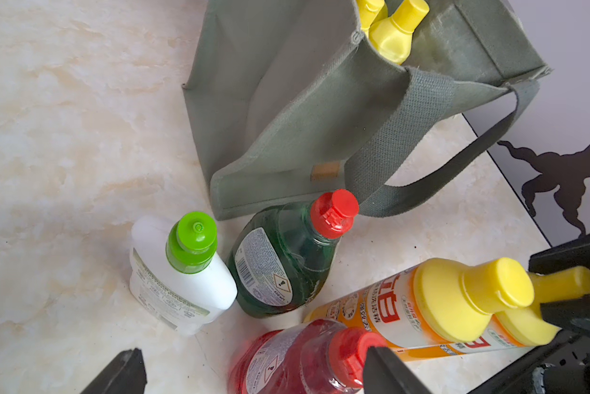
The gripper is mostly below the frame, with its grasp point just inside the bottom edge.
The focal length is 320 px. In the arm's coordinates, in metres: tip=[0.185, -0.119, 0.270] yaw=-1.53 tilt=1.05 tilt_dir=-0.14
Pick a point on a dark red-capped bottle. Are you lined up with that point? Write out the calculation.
Dark red-capped bottle: at (284, 248)
Going straight down, the gripper lands at: (172, 389)
Gap right in the image: about 0.063 m
Gap up in the image: about 0.088 m
Image right, in the arm's axes = (cos(yaw), sin(yaw)) = (cos(-1.53), sin(-1.53)) = (0.041, -0.999)
Image up, in the arm's axes = (-sin(yaw), cos(yaw)) = (0.999, 0.041)
Move = gap right * image right + gap up * image up = 0.063 * (0.041, -0.999) + 0.088 * (0.999, 0.041) = (0.090, -0.059) m
Target = tip + move = (0.185, -0.119) + (0.090, -0.059) = (0.275, -0.178) m
Length of the move = sqrt(0.090^2 + (-0.059)^2) = 0.108 m
Lined up (within 0.02 m)? 0.108 >= 0.02, so no
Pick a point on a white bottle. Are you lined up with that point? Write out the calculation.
White bottle: at (183, 286)
Going straight down, the gripper lands at: (172, 389)
Gap right in the image: about -0.013 m, ignoring height (the point only appears right of the landing spot because of the viewpoint)
Gap up in the image: about 0.052 m
Image right, in the arm's axes = (cos(yaw), sin(yaw)) = (cos(-1.53), sin(-1.53)) = (0.041, -0.999)
Image up, in the arm's axes = (-sin(yaw), cos(yaw)) = (0.999, 0.041)
Move = gap right * image right + gap up * image up = -0.013 * (0.041, -0.999) + 0.052 * (0.999, 0.041) = (0.051, 0.015) m
Target = tip + move = (0.185, -0.119) + (0.051, 0.015) = (0.236, -0.104) m
Length of the move = sqrt(0.051^2 + 0.015^2) = 0.053 m
Lined up (within 0.02 m)? 0.053 >= 0.02, so no
